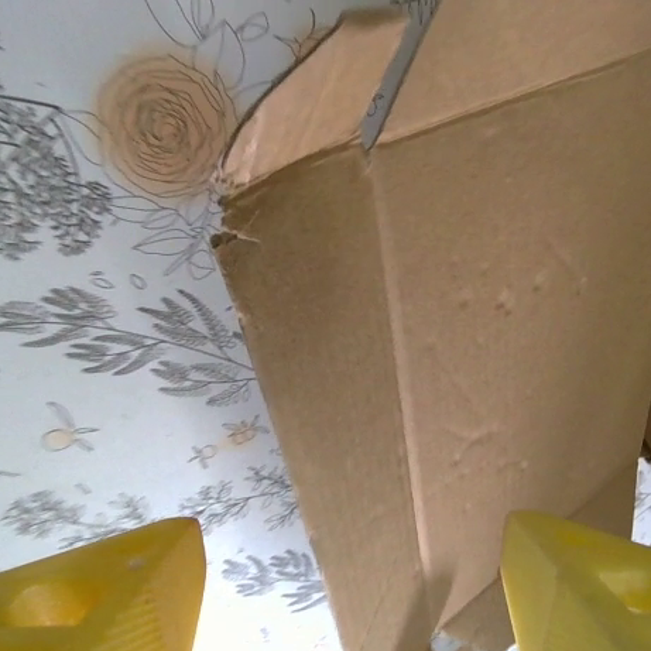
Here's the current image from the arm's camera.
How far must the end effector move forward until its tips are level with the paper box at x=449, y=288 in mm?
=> 67mm
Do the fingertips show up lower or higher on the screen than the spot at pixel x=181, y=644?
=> Higher
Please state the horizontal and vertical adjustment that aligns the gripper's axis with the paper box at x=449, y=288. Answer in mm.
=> Right by 26mm and up by 21mm
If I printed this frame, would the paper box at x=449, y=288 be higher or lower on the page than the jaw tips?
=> Higher
